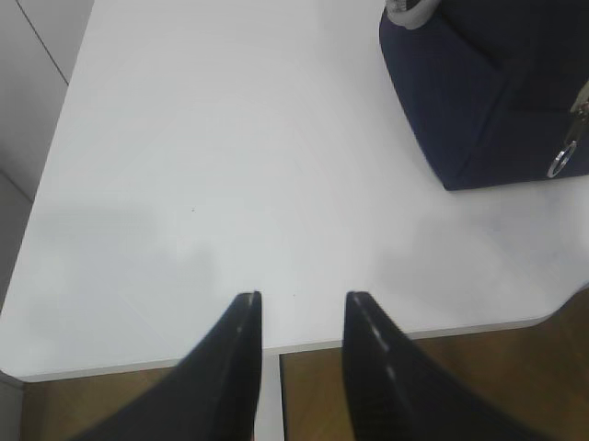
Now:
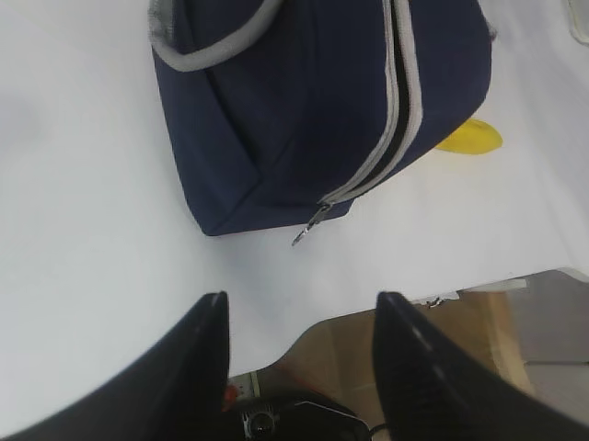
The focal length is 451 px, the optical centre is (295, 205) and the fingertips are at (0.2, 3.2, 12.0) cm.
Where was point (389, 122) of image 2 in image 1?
out of view
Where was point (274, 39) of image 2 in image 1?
out of view
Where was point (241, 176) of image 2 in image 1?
[483, 92]
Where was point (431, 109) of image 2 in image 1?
out of view
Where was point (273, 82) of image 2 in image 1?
out of view
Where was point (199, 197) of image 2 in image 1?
[438, 147]
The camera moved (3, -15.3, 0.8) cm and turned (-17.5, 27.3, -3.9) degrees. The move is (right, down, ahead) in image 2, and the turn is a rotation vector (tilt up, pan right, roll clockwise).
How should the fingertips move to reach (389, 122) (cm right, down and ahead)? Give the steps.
Same point in image 1: out of view, so can't triangulate
Depth by eye ≈ 22.9 cm
Right of the camera = (x − centre x) × depth / focal length = (389 − 295) × 22.9 / 451 = 4.8 cm
Down from the camera = (y − centre y) × depth / focal length = (122 − 205) × 22.9 / 451 = -4.2 cm
From the fingertips = (right, down, depth) − fingertips = (4.8, -4.2, 22.9) − (0.2, 3.2, 12.0) = (4.6, -7.4, 10.9) cm
Is that point where the fingertips would close? no
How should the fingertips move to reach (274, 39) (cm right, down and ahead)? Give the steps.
Same point in image 1: out of view, so can't triangulate
Depth by eye ≈ 22.0 cm
Right of the camera = (x − centre x) × depth / focal length = (274 − 295) × 22.0 / 451 = -1.0 cm
Down from the camera = (y − centre y) × depth / focal length = (39 − 205) × 22.0 / 451 = -8.1 cm
From the fingertips = (right, down, depth) − fingertips = (-1.0, -8.1, 22.0) − (0.2, 3.2, 12.0) = (-1.2, -11.3, 10.0) cm
Is that point where the fingertips would close? no
